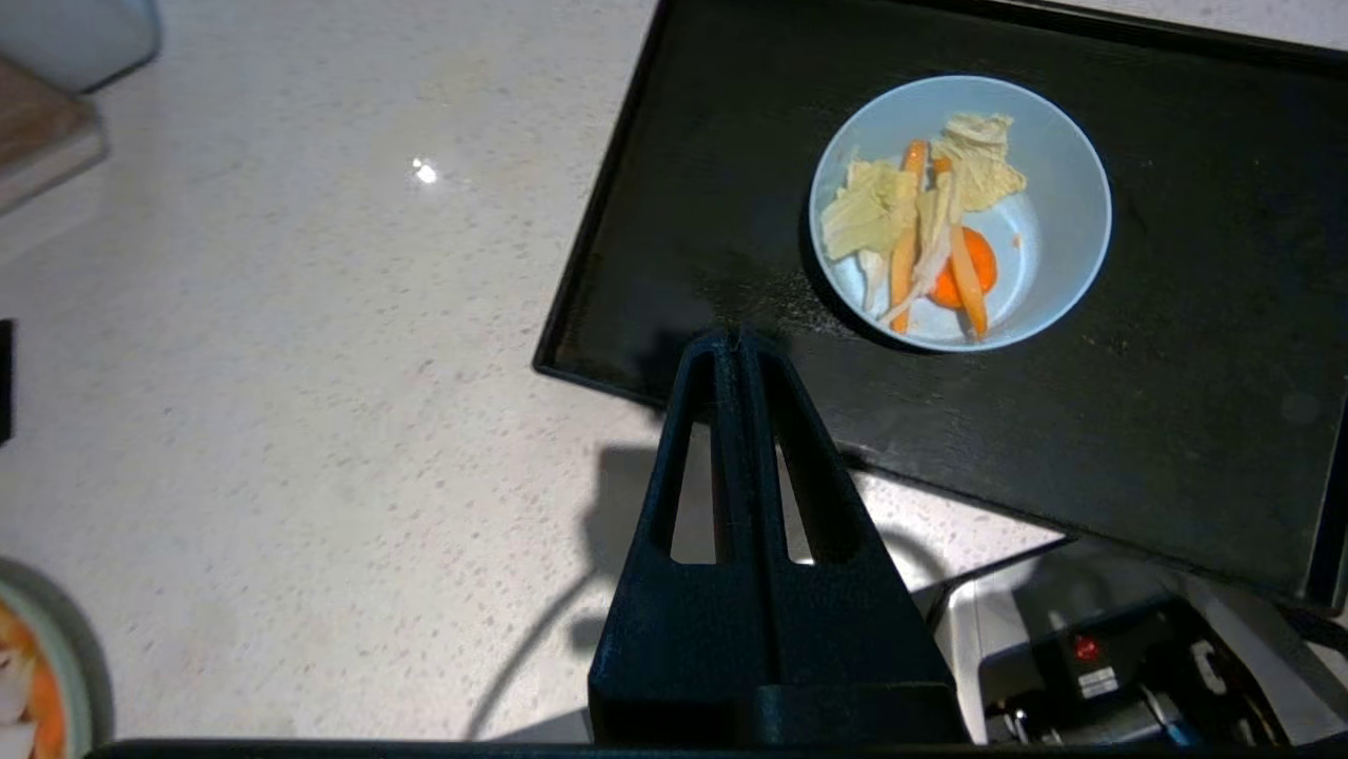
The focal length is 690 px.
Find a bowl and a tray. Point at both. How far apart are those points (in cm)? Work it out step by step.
Bowl: pixel (1055, 217), depth ≈ 30.3 cm
Tray: pixel (1140, 430), depth ≈ 32.5 cm
Offset in the image plane ≈ 11.0 cm
Depth offset = 32.5 - 30.3 = 2.2 cm
Distance = sqrt(offset in the image plane^2 + depth offset^2) = sqrt(11.0^2 + 2.2^2) = 11.2 cm
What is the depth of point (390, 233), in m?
0.398
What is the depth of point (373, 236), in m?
0.399
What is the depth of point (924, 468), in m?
0.335
